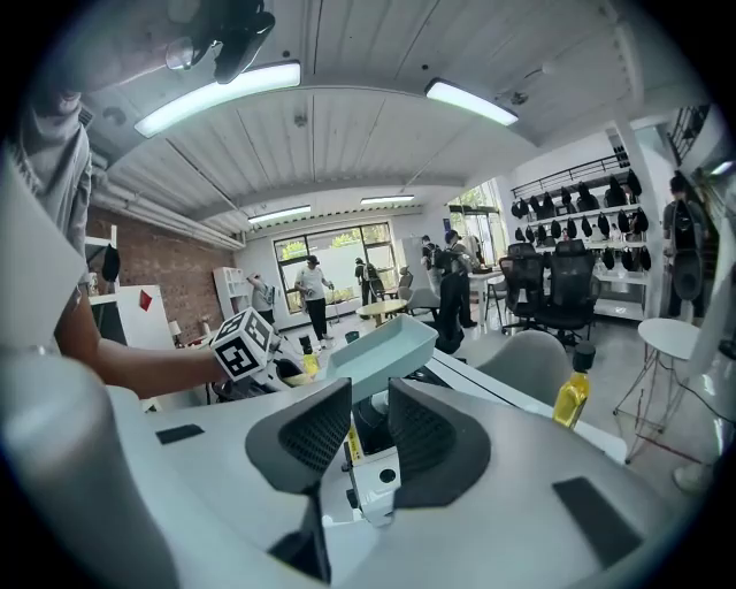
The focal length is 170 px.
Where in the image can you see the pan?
(384, 351)

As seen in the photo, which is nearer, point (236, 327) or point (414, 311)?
point (236, 327)

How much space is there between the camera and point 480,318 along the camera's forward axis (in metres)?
2.46

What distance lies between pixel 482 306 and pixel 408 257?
2.58 metres

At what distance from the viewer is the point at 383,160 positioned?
97.42 inches

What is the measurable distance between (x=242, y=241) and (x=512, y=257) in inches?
216.79

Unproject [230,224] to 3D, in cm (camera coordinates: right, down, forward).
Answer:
(-314.7, -156.5, 319.7)

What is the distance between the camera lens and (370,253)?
4594mm

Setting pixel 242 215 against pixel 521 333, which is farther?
pixel 242 215

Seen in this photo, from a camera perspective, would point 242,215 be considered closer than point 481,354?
No

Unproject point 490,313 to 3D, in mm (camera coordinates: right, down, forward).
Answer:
(2182, 356, 2766)

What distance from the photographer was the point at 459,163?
2.72m

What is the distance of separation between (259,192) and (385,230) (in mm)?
3199

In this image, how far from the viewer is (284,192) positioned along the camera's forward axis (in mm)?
2579

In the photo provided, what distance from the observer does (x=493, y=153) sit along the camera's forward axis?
2.24 m

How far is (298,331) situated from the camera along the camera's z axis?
13.734ft

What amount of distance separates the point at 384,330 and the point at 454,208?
19.131 feet

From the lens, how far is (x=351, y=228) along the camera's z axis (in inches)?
177.50
